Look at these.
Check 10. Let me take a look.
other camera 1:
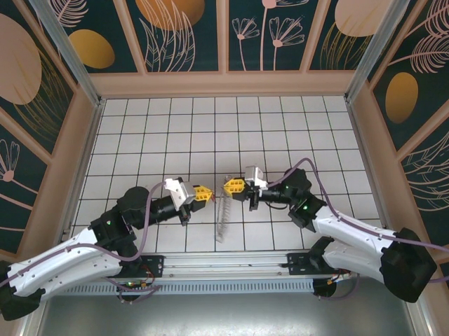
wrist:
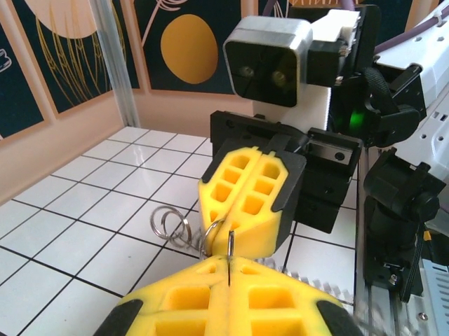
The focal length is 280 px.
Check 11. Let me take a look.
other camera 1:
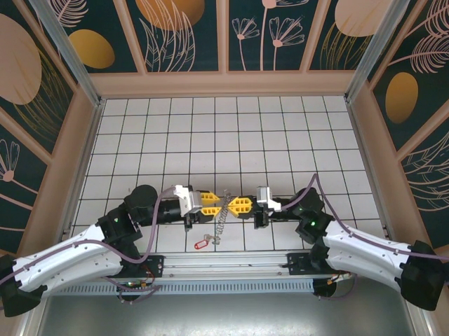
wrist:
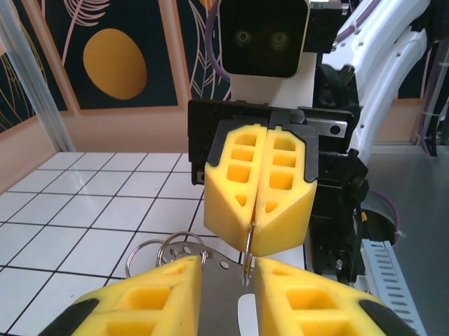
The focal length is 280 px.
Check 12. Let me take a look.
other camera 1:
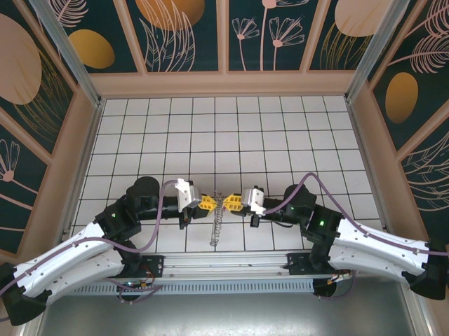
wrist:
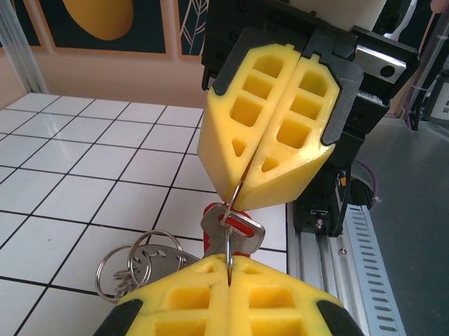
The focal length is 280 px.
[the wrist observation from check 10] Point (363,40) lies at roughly 210 millimeters from the camera.
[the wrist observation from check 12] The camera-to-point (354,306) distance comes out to 334 millimeters.
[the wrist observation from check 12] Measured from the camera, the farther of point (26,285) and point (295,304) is point (26,285).
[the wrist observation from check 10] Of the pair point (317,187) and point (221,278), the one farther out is point (317,187).
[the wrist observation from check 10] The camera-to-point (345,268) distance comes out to 412 millimeters.
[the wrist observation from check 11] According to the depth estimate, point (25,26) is 708 millimeters from the camera.
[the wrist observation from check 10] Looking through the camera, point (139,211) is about 550 millimeters away.
